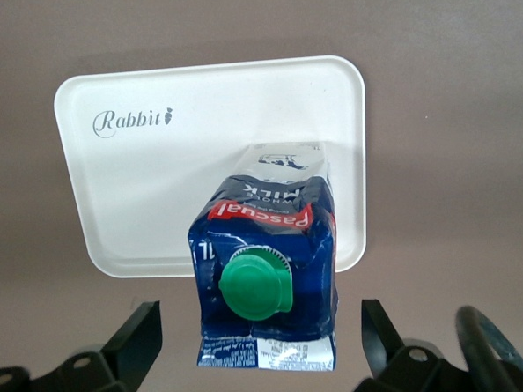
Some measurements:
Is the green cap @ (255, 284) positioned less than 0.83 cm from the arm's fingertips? no
